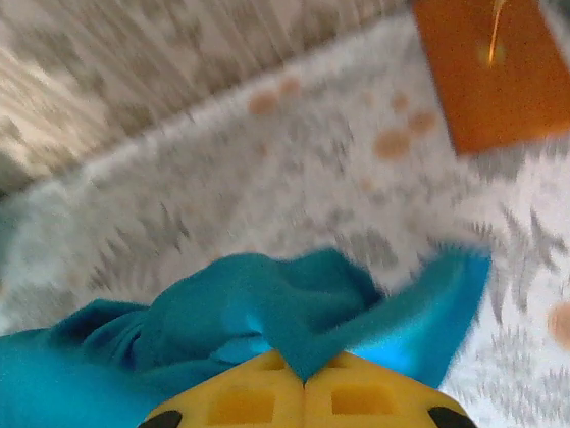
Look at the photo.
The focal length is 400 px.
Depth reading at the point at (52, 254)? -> 0.557 m.
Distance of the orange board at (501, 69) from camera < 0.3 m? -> No.
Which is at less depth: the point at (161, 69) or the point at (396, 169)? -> The point at (396, 169).
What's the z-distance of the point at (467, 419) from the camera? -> 0.059 m.
